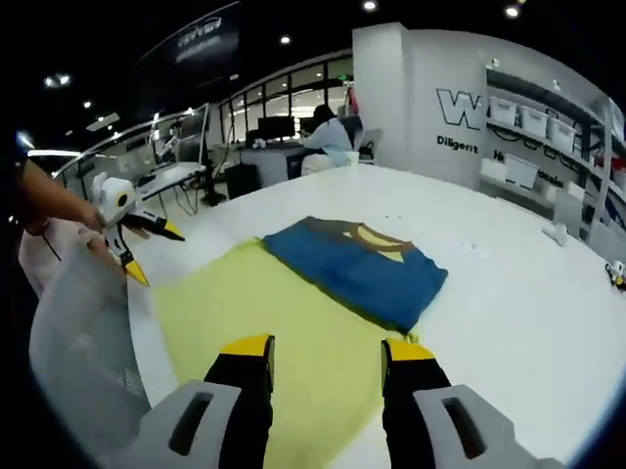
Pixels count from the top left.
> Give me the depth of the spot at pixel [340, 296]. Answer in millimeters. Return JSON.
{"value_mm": 285}
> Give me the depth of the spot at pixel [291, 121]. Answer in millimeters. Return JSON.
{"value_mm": 2706}
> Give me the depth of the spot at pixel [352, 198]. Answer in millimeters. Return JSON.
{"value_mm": 617}
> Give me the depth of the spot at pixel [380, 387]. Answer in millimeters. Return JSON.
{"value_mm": 170}
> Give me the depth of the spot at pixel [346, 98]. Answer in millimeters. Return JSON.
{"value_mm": 2158}
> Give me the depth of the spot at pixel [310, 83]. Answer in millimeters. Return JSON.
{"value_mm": 3181}
